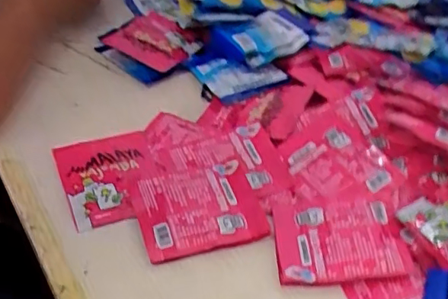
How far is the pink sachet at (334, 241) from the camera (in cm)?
46.0
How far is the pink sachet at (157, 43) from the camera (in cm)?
68.1
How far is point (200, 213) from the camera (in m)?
0.468
